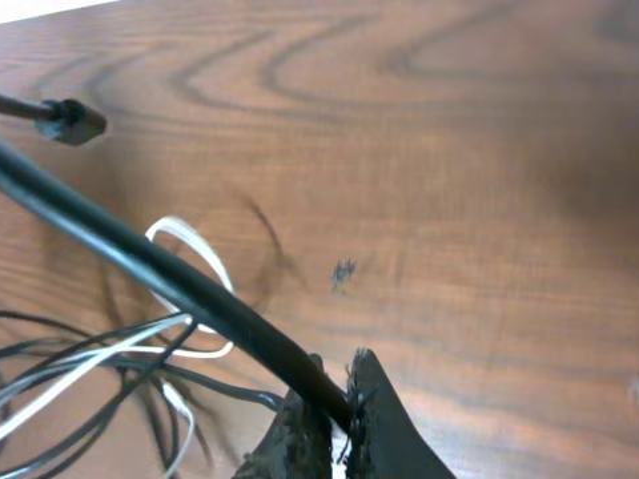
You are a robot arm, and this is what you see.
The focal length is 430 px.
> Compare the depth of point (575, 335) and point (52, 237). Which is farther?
point (52, 237)
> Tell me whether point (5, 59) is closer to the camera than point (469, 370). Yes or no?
no
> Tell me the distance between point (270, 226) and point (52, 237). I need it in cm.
23.0
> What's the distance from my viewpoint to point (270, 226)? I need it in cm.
31.8
